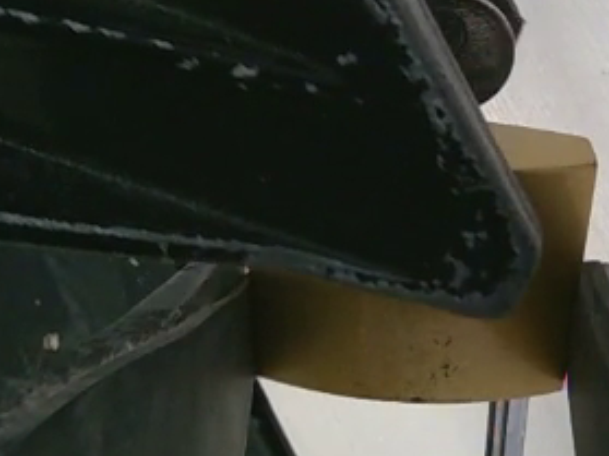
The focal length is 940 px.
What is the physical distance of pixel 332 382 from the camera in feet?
0.45

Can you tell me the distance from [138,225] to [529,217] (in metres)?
0.04

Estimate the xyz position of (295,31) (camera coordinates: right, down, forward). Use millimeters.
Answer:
(-1, -20, 94)

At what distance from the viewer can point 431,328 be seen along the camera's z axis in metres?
0.13

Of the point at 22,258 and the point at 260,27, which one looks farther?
the point at 22,258

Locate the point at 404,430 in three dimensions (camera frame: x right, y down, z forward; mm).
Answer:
(42, 82, 387)

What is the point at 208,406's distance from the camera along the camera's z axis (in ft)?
0.34

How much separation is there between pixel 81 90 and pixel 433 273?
0.04 metres

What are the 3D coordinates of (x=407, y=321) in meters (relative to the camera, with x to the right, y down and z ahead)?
(0.014, 0.013, 0.130)

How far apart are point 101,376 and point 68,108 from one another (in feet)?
0.09

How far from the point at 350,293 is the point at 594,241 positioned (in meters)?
0.23

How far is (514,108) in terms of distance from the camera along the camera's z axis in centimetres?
35.0

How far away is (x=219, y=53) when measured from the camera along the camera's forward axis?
0.10m

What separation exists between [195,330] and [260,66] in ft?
0.10

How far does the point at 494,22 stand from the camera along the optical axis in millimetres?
168

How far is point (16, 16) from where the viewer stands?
9.2cm

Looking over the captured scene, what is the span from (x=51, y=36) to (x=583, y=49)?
0.28 metres

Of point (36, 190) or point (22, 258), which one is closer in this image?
point (36, 190)

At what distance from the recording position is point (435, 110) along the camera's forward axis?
0.10 meters

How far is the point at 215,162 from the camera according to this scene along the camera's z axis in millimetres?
104
